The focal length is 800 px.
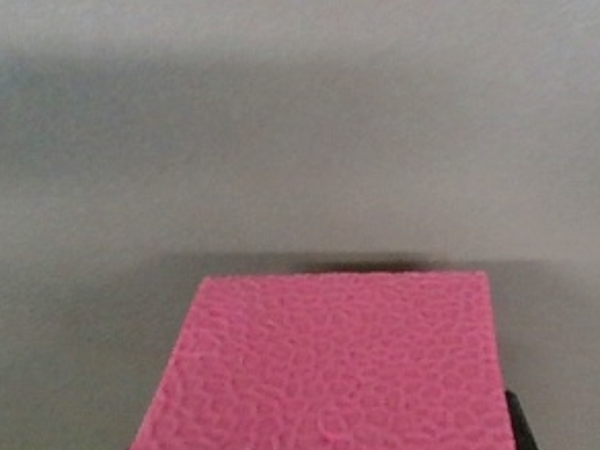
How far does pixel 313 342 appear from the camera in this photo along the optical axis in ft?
0.493

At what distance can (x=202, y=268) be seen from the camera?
205 millimetres

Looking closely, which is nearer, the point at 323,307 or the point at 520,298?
the point at 323,307

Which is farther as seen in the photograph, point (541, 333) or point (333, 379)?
point (541, 333)

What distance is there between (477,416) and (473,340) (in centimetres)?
2.2

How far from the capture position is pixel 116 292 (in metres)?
0.210

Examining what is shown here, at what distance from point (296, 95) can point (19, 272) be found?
8.5 cm

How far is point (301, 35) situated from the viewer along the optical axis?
0.611 feet

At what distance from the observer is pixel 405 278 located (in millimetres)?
168

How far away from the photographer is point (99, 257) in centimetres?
20.9

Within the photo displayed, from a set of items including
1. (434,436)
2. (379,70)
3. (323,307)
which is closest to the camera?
(434,436)

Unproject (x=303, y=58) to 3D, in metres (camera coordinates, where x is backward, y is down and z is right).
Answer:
(-0.188, -0.040, 0.001)

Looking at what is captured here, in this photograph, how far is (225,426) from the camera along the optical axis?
0.132 m

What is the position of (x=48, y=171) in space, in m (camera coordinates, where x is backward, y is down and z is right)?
(-0.205, -0.014, -0.062)

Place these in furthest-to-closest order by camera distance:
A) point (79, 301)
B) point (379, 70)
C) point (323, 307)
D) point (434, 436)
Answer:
point (79, 301) > point (379, 70) > point (323, 307) > point (434, 436)

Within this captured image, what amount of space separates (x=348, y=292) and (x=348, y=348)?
2.0cm

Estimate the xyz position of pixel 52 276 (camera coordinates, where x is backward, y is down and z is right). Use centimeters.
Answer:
(-21.2, 1.2, -6.2)

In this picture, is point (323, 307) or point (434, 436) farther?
point (323, 307)

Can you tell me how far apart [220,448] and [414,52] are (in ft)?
0.329

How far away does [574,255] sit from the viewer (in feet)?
0.617

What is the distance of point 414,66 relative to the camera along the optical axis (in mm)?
184

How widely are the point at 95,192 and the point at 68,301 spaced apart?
0.030m

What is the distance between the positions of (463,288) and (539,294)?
0.040m
